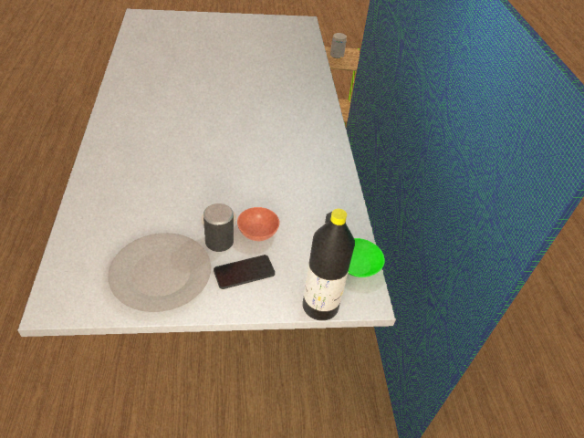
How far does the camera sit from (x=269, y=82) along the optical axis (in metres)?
1.888

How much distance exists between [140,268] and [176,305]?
0.151m

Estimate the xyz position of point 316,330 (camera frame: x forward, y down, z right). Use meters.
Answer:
(2.216, 0.493, 0.107)

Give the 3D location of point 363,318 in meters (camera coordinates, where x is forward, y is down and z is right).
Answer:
(1.190, 0.234, 0.169)

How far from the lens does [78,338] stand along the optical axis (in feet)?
6.890

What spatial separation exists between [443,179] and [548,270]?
56.40 inches

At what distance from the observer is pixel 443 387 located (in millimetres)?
1504

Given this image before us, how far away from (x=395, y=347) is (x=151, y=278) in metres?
1.102

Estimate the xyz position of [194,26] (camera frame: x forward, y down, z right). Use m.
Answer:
(2.160, -0.829, -0.417)

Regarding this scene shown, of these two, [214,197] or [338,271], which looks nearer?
[338,271]

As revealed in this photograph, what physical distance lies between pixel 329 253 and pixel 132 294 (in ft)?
1.605

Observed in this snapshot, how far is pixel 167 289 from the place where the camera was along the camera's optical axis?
1.198 metres

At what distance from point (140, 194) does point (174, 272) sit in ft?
1.003

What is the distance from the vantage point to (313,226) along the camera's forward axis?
1.385 meters

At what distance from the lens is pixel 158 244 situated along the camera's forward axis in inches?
50.61

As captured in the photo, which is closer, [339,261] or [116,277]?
[339,261]

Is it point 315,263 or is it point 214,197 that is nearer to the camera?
point 315,263

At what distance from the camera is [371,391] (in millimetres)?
2040

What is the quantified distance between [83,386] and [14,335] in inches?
15.82

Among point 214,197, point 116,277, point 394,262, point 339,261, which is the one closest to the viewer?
point 339,261

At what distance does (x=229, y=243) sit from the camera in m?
1.286

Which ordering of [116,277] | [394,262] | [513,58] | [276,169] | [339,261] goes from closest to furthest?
[339,261], [513,58], [116,277], [276,169], [394,262]

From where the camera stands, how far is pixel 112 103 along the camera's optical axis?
67.56 inches
